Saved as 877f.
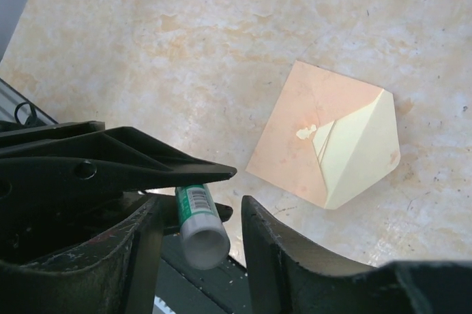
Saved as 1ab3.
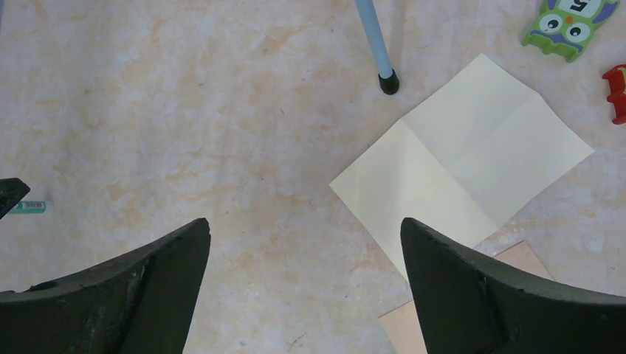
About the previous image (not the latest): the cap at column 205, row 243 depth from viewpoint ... 0.117 m
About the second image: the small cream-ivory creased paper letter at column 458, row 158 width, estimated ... 0.144 m
